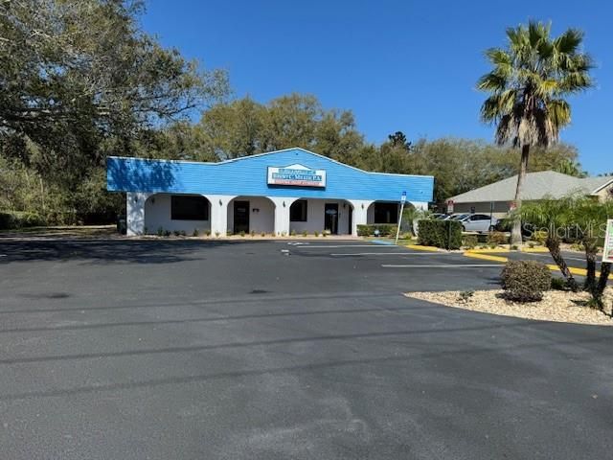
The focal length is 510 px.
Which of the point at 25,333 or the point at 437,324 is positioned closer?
the point at 25,333

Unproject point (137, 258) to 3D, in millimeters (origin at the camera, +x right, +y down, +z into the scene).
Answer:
(-5100, 852, 15242)

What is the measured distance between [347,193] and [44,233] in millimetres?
18149

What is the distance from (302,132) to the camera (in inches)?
1870

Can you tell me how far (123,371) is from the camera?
4617 mm

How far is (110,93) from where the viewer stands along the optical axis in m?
14.9

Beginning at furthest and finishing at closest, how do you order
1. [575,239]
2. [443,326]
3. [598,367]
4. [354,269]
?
1. [354,269]
2. [575,239]
3. [443,326]
4. [598,367]

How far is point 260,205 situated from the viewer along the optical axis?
31922 millimetres

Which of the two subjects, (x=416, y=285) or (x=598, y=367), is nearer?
(x=598, y=367)

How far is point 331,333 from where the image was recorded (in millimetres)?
6270

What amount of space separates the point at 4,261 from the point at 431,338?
40.0 ft

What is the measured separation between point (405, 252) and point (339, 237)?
1088 cm

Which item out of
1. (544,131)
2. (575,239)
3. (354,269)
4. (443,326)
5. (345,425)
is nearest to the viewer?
(345,425)

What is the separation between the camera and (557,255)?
9.21 metres

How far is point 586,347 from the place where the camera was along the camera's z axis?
19.5 feet

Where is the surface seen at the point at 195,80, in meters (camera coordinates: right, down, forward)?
(-4.13, -5.55, 18.84)

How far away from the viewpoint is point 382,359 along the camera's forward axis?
5.21m

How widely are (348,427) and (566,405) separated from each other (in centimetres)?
188

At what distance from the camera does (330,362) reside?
5.07 meters

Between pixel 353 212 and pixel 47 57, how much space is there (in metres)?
22.2

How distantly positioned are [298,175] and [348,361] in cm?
2545

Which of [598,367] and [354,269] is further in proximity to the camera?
[354,269]

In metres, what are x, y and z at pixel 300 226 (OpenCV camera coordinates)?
(-0.40, -0.22, 32.62)
